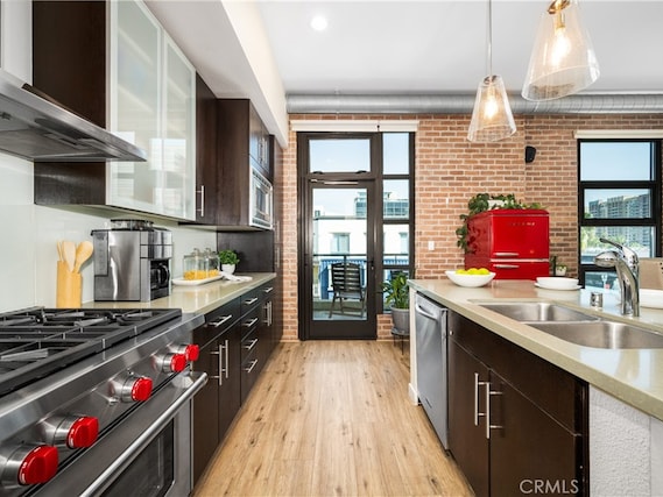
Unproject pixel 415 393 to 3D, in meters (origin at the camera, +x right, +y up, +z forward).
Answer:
(0.63, -1.09, 2.74)

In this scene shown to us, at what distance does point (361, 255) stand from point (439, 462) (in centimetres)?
300

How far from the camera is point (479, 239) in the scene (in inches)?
166

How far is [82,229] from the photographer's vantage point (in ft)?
6.18

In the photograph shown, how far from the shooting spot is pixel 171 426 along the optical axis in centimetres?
138

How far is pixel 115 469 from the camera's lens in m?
0.91

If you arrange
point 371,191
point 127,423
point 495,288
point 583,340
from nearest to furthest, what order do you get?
point 127,423, point 583,340, point 495,288, point 371,191

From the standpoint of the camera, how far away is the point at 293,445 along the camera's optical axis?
2.18 meters

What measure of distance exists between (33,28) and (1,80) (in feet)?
3.59

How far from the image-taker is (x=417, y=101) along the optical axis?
169 inches

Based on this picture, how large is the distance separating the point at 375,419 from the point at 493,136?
211cm

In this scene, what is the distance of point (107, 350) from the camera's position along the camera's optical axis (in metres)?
1.03

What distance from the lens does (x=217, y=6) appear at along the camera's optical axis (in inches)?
72.0

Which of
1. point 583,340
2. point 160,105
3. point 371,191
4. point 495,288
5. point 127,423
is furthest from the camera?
point 371,191

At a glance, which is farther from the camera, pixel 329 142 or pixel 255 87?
pixel 329 142

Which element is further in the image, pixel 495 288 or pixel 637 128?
pixel 637 128

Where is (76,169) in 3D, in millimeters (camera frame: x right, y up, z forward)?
(-1099, 341, 1593)

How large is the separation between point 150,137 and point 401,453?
2.18 m

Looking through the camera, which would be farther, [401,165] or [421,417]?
[401,165]

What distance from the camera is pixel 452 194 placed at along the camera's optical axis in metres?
4.65

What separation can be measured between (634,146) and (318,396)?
17.5 ft

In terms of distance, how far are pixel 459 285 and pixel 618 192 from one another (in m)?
3.91

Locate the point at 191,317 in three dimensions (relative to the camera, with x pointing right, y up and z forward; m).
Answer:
(-0.60, -0.29, 1.57)
